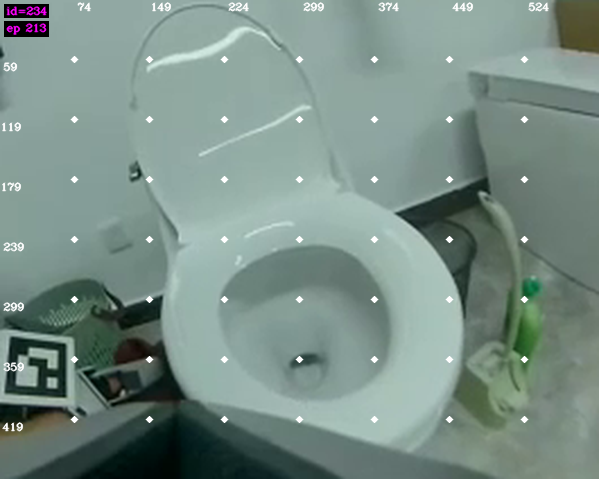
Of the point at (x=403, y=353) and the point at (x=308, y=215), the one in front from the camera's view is the point at (x=403, y=353).
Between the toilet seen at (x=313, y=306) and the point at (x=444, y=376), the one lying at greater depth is the toilet seen at (x=313, y=306).
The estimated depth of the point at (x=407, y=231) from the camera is 47.1 cm.
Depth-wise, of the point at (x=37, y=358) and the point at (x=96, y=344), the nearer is the point at (x=37, y=358).
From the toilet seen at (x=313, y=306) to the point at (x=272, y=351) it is 11.9 cm.
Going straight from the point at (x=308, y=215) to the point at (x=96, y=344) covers 60.3 cm.
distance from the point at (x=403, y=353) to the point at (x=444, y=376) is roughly 4.4 cm
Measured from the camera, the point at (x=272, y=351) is 66.5 cm away.
